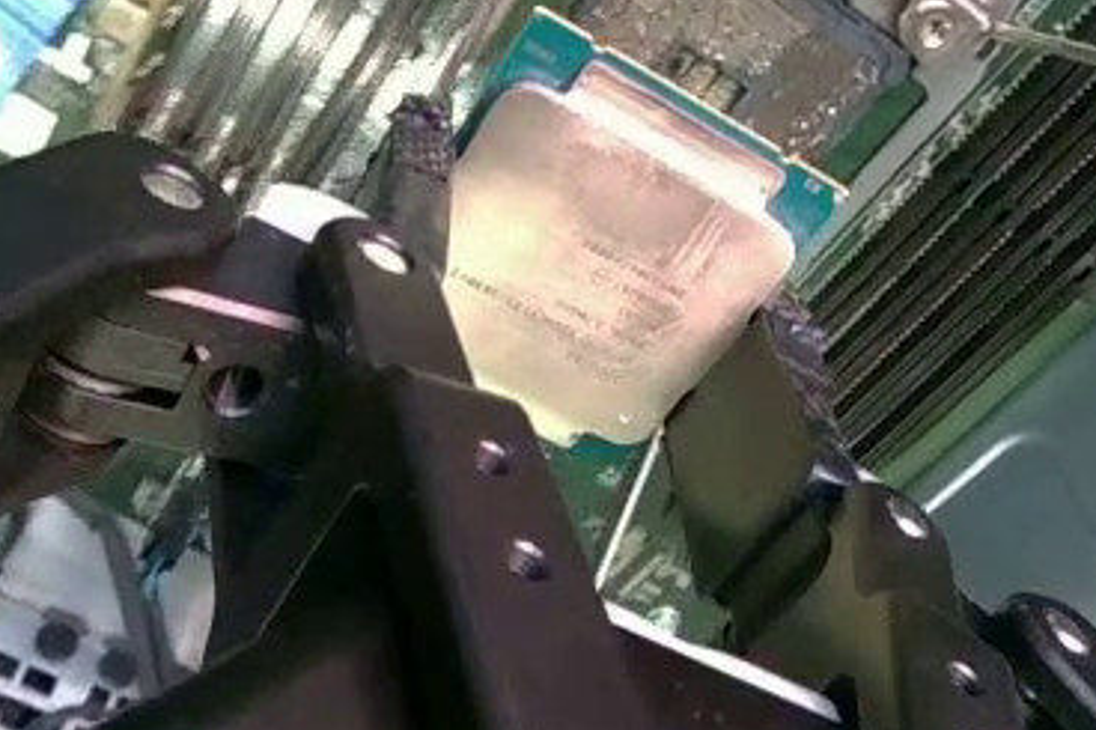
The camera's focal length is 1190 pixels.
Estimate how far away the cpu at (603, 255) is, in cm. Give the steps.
True size ~ 4.2 cm
Edges: (452, 164), (735, 336)
Size in pixels = sqrt((735 - 452)**2 + (336 - 164)**2) = 331 px
Distance from the camera = focal length * true size / size in pixels = 1190 * 4.2 / 331 = 15.1 cm
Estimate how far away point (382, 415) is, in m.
0.089
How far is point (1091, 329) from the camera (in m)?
0.221
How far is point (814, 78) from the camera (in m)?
0.194
